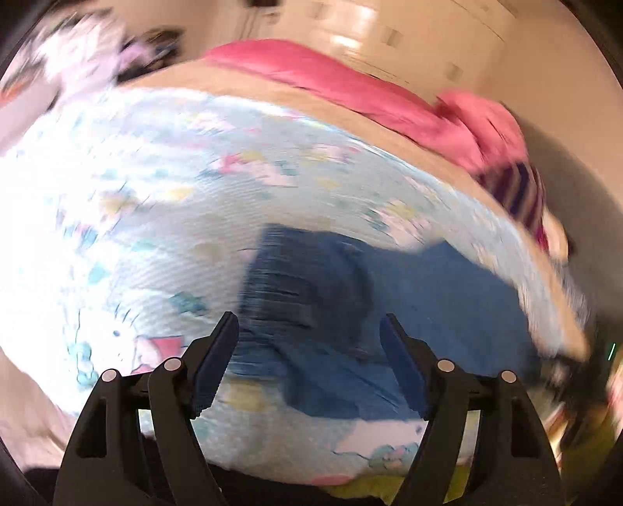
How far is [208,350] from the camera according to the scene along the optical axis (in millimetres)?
78

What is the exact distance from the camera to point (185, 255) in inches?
7.52

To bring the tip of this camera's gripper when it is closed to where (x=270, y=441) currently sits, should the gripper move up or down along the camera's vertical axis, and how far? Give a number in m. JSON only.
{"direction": "down", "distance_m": 0.092}

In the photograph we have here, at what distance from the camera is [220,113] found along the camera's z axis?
15.86 inches

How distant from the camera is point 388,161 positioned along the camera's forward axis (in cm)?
49.4

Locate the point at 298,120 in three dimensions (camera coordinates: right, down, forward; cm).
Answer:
(-2.6, -31.1, 48.4)

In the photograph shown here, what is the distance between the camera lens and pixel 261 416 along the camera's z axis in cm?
13.4

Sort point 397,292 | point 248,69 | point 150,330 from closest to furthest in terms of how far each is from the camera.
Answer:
point 150,330, point 397,292, point 248,69

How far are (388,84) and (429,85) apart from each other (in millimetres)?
1388

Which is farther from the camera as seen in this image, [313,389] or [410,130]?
[410,130]

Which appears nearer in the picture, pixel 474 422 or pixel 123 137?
pixel 474 422

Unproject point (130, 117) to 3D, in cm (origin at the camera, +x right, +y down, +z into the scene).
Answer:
(-35.3, -27.4, 31.0)

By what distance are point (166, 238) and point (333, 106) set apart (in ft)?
2.513

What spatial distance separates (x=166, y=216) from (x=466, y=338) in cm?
35.1

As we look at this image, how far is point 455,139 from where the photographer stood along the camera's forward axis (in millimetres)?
716

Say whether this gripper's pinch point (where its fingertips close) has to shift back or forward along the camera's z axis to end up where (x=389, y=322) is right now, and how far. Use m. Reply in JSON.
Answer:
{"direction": "back", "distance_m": 0.030}

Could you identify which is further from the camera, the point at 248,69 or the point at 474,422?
the point at 248,69

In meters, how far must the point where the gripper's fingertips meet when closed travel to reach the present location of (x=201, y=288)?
0.100

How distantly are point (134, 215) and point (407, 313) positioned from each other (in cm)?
29.3

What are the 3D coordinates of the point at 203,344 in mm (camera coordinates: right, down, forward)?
(-40, 34, 80)

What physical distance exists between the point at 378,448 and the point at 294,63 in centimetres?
118.0

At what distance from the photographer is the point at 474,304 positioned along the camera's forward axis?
0.836 feet

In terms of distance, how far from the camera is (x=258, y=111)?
0.460 meters

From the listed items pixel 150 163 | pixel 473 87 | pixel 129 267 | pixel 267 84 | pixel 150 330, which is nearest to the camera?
pixel 150 330

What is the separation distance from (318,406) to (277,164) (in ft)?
1.025

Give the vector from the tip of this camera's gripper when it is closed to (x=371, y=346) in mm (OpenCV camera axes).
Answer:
(47, 33, 36)

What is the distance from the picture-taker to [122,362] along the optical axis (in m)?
0.118
